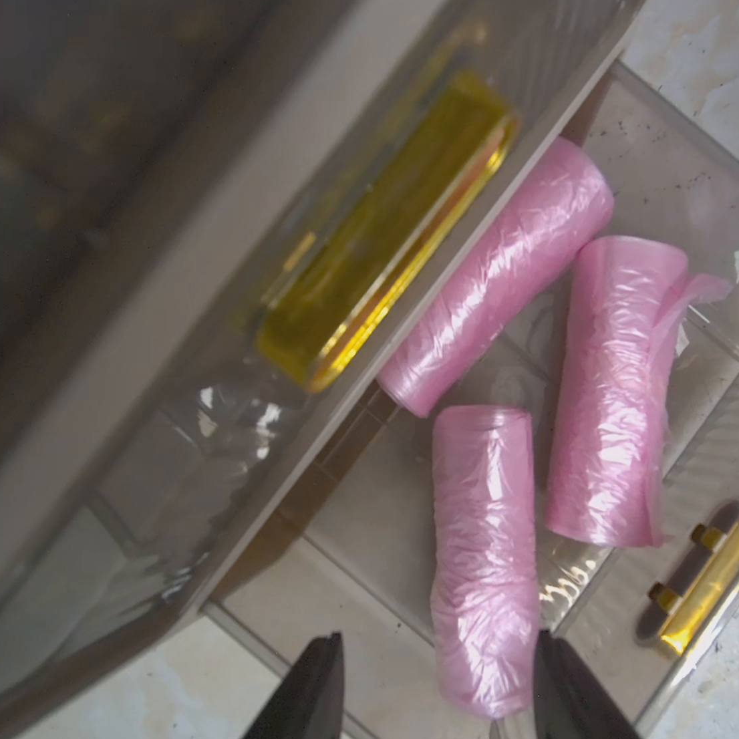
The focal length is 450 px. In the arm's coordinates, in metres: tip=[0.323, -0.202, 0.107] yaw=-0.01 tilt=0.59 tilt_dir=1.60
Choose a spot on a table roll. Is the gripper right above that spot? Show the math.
Table roll: at (483, 447)
Spot straight below the gripper: (430, 581)
Gap right in the image ≈ 0.018 m
Gap up in the image ≈ 0.041 m
Image right, in the arm's axes = (cos(yaw), sin(yaw)) = (cos(-0.01), sin(-0.01)) = (1.000, -0.010)
Image up, in the arm's axes = (-sin(yaw), cos(yaw)) = (0.010, 1.000)
Move = gap right × image right + gap up × image up = 0.018 × (1.000, -0.010) + 0.041 × (0.010, 1.000) = (0.018, 0.041) m
New position = tip + move = (0.323, -0.202) + (0.018, 0.041) = (0.341, -0.161) m
Distance to move = √(0.018² + 0.041²) = 0.045 m
Lined up (within 0.02 m)? 0.045 ≥ 0.02, so no
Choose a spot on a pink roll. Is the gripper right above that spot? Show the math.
Pink roll: at (554, 216)
Spot straight below the gripper: (430, 581)
Gap right in the image ≈ 0.043 m
Gap up in the image ≈ 0.111 m
Image right, in the arm's axes = (cos(yaw), sin(yaw)) = (cos(-0.01), sin(-0.01)) = (1.000, -0.010)
Image up, in the arm's axes = (-sin(yaw), cos(yaw)) = (0.010, 1.000)
Move = gap right × image right + gap up × image up = 0.043 × (1.000, -0.010) + 0.111 × (0.010, 1.000) = (0.044, 0.111) m
New position = tip + move = (0.323, -0.202) + (0.044, 0.111) = (0.367, -0.091) m
Distance to move = √(0.044² + 0.111²) = 0.119 m
Lined up (within 0.02 m)? 0.119 ≥ 0.02, so no
